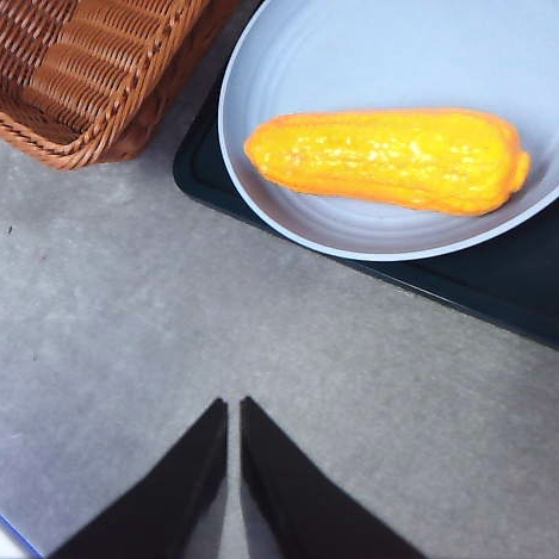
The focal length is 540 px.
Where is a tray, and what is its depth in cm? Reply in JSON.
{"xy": [532, 304], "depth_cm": 24.0}
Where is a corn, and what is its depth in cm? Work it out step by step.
Pixel: (389, 159)
Endpoints: (252, 132), (528, 172)
Apparent size = √((528 − 252)² + (172 − 132)²) = 279 px
Physical size ≈ 13.1 cm
Distance from the camera = focal length × physical size ÷ apparent size = 540 × 13.1 ÷ 279 = 25.4 cm
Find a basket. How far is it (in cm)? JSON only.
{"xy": [68, 72], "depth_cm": 40.3}
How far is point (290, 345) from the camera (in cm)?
28.3
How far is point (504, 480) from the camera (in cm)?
22.8
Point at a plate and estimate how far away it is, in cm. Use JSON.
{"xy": [377, 244], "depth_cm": 26.3}
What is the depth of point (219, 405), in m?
0.115
